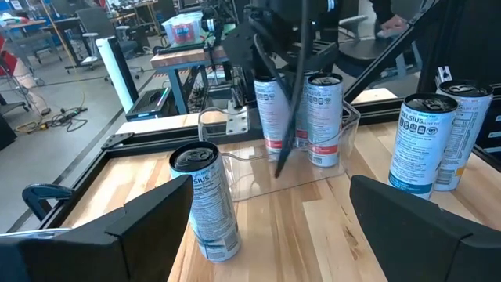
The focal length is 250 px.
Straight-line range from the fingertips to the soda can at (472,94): 0.335 m.
